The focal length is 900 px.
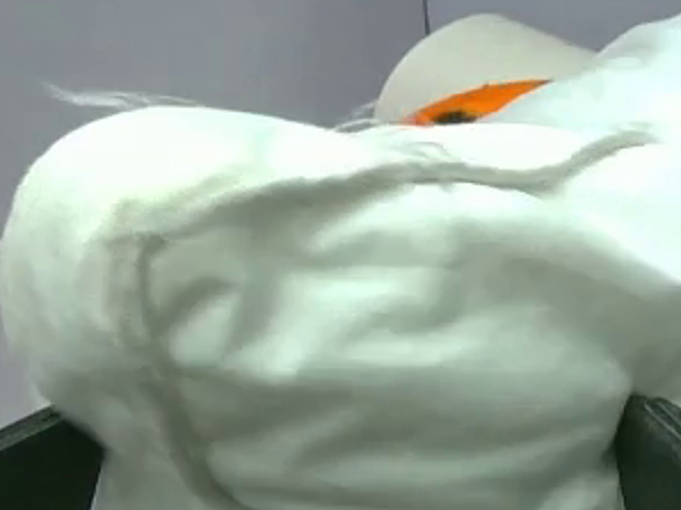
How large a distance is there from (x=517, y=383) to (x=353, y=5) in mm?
831

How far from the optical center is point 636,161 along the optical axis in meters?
0.151

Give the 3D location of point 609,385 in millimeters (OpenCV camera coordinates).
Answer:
(42, 21, 138)

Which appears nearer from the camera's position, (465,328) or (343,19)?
(465,328)

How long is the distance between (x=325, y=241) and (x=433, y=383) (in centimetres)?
2.5

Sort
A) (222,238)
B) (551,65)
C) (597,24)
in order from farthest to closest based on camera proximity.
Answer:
(597,24), (551,65), (222,238)

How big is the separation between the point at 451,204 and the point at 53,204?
55 millimetres

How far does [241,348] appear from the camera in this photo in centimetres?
12.3

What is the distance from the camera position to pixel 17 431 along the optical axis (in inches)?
4.97

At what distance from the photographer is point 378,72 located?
982 mm

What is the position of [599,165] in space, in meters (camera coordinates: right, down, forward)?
(0.044, -0.015, 0.149)

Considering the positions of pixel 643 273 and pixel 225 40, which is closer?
pixel 643 273

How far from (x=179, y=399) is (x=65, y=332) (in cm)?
1.8

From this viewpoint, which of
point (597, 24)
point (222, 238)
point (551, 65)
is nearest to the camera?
point (222, 238)

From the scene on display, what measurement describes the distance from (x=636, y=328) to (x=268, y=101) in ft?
2.393

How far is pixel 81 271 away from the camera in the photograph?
0.393 feet

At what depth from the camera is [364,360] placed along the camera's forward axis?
0.122 m

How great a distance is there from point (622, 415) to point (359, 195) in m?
0.058

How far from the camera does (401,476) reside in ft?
0.424

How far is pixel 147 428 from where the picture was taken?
12.8 centimetres

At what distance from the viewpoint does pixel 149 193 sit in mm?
119

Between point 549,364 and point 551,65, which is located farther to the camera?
point 551,65

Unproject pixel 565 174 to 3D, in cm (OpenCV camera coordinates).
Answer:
(3.7, -1.3, 14.6)
